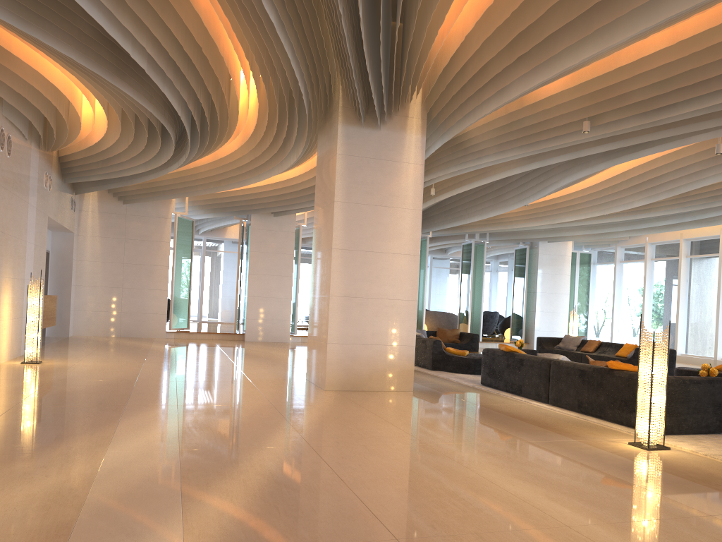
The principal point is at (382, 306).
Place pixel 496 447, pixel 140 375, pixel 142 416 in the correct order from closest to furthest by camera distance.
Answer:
pixel 496 447 → pixel 142 416 → pixel 140 375

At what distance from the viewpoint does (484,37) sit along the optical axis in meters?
6.20

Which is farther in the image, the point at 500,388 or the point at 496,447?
the point at 500,388

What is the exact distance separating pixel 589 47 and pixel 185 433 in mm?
4920

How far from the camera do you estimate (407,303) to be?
859 centimetres

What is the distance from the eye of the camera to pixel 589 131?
7.97 m

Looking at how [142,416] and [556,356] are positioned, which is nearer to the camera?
[142,416]

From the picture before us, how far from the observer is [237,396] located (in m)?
7.34

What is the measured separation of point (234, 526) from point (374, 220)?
5783 millimetres

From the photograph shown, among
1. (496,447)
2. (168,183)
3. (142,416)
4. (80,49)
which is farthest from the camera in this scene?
(168,183)

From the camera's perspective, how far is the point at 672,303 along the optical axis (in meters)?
18.2

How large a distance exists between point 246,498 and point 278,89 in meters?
6.21

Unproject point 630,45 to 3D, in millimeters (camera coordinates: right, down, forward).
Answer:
(2603, -2743, 6562)

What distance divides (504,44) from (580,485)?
4.24 metres

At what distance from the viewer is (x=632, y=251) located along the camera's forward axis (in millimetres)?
19952

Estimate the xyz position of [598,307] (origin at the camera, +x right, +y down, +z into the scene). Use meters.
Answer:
(7.40, 0.01, 21.40)

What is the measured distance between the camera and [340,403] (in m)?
7.25

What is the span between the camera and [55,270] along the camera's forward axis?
15525 mm

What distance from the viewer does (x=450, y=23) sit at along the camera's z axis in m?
6.41

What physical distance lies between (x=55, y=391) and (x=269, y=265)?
1065 centimetres

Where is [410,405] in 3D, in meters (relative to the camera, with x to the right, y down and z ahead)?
(0.32, 1.16, 7.36)

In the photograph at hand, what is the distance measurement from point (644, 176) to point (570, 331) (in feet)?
18.9

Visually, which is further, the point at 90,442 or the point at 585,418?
the point at 585,418
